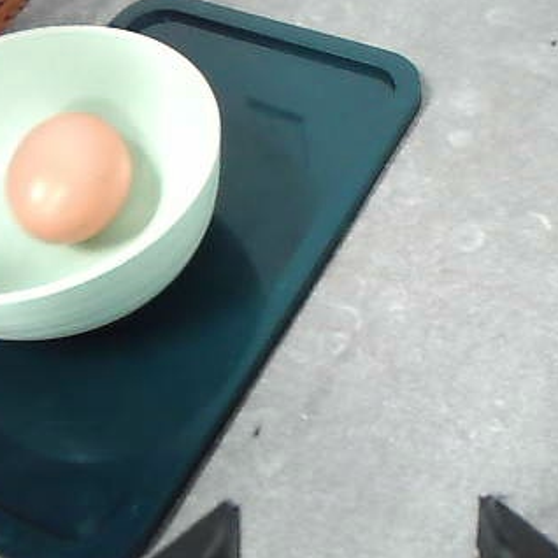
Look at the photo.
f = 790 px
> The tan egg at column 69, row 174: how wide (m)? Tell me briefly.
Probably around 0.043 meters.
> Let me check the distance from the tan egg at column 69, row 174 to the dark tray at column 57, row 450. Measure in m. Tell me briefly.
Estimated: 0.101 meters.
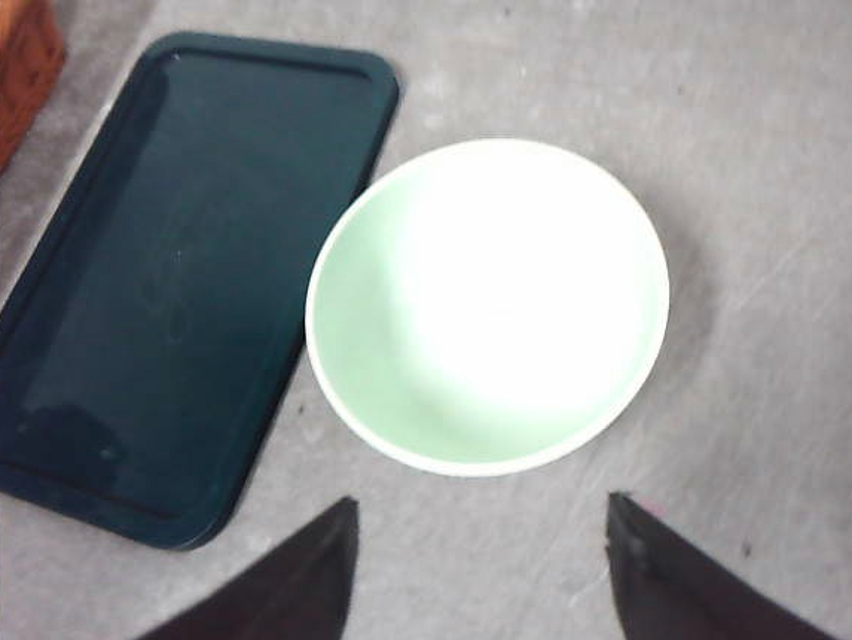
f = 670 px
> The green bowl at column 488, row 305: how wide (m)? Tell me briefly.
Probably around 0.136 meters.
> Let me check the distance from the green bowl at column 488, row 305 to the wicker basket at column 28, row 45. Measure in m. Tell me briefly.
Estimated: 0.298 meters.
